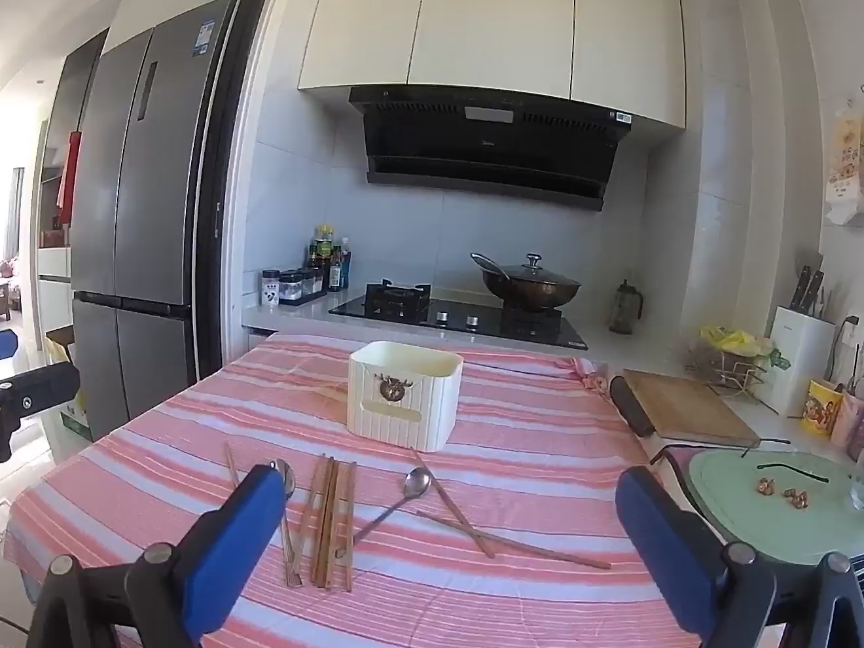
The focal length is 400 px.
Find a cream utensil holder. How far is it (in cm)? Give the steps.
Location: (402, 396)
Opposite edges: (348, 386), (456, 405)
Span in the image = √((456 − 348)² + (405 − 386)²) = 110 px
Actual span ≈ 16.5 cm
Distance from the camera = focal length × actual span / span in the image = 400 × 16.5 / 110 = 60.0 cm
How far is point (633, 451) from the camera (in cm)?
62.5
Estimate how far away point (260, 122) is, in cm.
92.8
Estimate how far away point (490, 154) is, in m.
1.263
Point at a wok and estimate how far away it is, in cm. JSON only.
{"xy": [529, 287], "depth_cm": 112.1}
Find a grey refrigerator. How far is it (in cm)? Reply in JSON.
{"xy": [133, 239], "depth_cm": 100.2}
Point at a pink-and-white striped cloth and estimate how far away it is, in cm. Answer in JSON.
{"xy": [446, 644], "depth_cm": 27.2}
